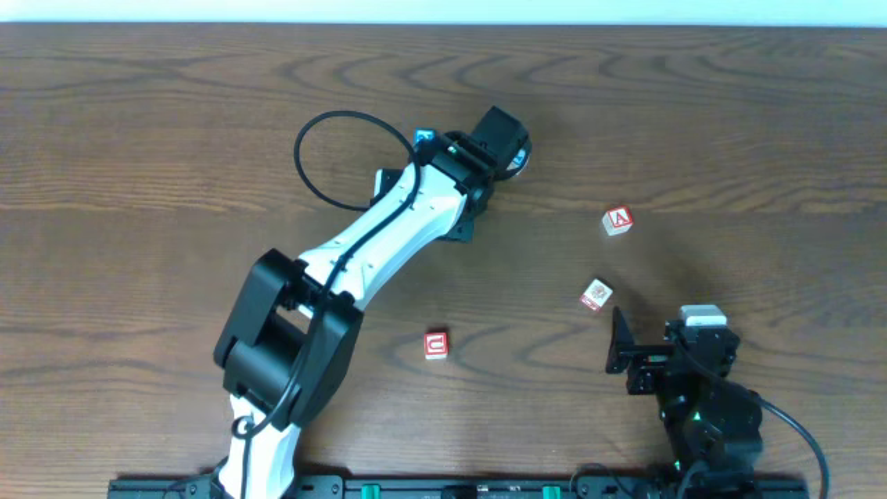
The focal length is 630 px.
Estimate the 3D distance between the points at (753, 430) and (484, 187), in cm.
33.2
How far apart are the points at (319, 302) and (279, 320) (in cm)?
5.2
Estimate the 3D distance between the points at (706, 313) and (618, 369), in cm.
12.7
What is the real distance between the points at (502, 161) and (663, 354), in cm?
27.7
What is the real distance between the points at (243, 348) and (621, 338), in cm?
41.8
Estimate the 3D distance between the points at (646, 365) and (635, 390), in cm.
5.5
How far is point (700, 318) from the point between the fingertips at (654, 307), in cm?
5.6
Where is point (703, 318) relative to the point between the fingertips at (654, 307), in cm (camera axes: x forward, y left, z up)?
-2.4, -5.0, -1.1
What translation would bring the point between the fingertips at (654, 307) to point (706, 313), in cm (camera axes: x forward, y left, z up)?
-2.6, -5.3, -0.6
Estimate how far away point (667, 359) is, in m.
0.69
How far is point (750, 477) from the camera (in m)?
0.63
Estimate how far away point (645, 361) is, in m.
0.69
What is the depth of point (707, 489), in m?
0.64
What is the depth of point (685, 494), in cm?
61.8
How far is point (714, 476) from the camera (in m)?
0.61
